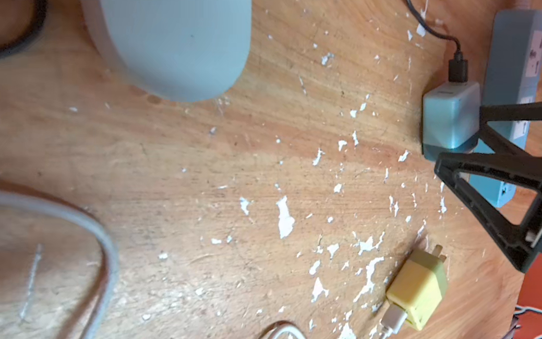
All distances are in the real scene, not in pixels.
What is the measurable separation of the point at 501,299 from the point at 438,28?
466mm

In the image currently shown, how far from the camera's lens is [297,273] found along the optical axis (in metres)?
0.186

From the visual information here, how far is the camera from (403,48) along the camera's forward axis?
202 millimetres

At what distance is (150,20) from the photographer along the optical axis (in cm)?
9.9

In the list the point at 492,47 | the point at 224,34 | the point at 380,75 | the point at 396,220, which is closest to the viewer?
the point at 224,34

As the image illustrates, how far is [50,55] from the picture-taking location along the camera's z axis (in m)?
0.112

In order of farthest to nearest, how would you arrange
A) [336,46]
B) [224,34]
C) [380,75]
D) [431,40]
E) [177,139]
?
[431,40], [380,75], [336,46], [177,139], [224,34]

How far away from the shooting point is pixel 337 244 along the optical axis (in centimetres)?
20.2

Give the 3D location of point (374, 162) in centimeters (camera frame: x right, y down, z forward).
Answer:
(6.4, -0.4, 20.8)

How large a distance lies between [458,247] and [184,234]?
289 mm

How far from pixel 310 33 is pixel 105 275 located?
119 millimetres

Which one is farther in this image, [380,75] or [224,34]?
[380,75]

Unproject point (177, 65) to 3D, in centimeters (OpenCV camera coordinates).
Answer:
(-2.3, -2.5, 10.5)

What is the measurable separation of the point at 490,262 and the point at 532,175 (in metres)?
0.311

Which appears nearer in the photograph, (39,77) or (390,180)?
(39,77)

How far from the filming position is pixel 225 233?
0.155 meters

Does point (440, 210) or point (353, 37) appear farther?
point (440, 210)

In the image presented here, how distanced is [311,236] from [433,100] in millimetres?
117

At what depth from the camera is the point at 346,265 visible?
21.2 centimetres

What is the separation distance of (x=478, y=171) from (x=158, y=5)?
180mm

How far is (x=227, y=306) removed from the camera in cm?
16.3

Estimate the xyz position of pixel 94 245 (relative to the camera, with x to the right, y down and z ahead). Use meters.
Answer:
(-0.054, 0.024, 0.127)

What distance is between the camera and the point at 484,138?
0.752ft
